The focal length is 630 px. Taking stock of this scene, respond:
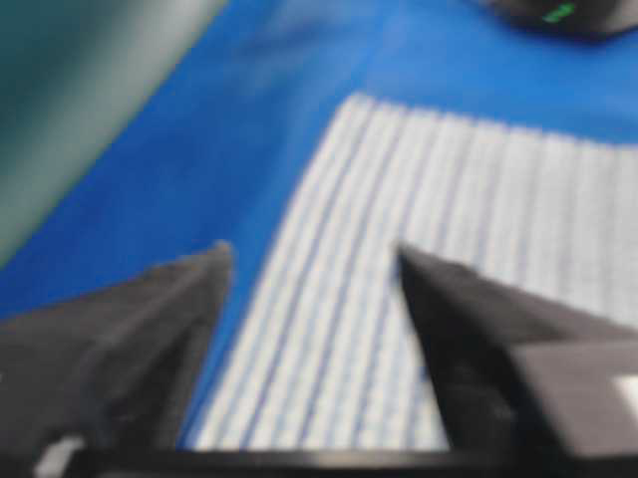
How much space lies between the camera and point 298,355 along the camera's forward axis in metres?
0.368

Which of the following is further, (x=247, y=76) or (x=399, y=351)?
(x=247, y=76)

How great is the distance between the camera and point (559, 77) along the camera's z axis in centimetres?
56.3

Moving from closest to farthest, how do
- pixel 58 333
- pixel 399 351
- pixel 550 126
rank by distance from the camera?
1. pixel 58 333
2. pixel 399 351
3. pixel 550 126

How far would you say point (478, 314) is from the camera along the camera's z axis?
10.7cm

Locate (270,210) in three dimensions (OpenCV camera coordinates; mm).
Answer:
(-26, -17, 441)

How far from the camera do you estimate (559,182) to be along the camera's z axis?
1.517 ft

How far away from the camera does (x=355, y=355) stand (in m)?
0.367

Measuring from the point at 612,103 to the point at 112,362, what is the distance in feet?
1.793

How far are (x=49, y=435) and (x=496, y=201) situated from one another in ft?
1.319

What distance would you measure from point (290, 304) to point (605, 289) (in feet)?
0.644

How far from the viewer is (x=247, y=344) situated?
373 millimetres

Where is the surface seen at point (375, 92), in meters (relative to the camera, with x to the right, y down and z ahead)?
(0.058, -0.122, 0.542)

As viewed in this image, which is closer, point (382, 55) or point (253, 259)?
point (253, 259)

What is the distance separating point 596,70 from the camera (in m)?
0.572

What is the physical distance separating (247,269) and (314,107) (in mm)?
178

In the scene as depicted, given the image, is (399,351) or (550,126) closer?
(399,351)

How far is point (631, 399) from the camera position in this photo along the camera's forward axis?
0.089 meters

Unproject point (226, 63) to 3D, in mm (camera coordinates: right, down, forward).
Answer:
(-72, -153, 565)

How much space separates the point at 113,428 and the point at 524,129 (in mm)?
472

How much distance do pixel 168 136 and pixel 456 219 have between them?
0.743 feet

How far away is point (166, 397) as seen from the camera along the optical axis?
5.09 inches

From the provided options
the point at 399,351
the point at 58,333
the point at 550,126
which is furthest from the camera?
the point at 550,126
